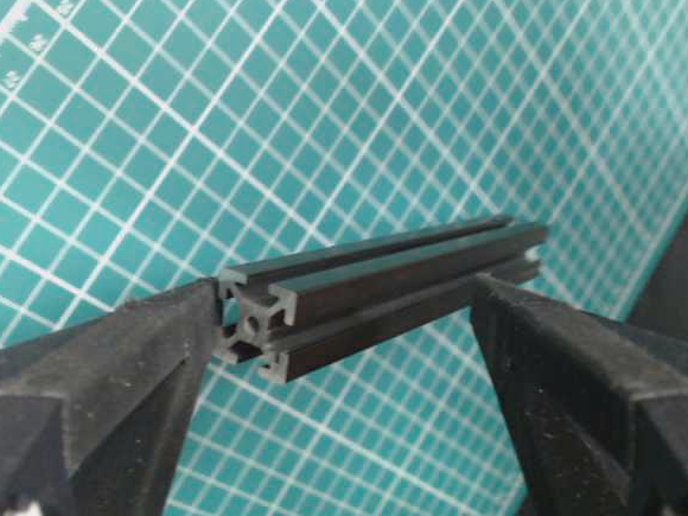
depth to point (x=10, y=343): 17.5 cm.
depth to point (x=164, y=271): 19.5 cm.
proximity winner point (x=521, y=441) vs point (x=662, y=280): Point (x=521, y=441).
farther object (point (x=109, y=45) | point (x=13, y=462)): Point (x=109, y=45).
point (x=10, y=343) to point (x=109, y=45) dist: 7.1 cm.
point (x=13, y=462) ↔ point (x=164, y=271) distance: 11.9 cm.
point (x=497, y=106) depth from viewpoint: 25.5 cm.
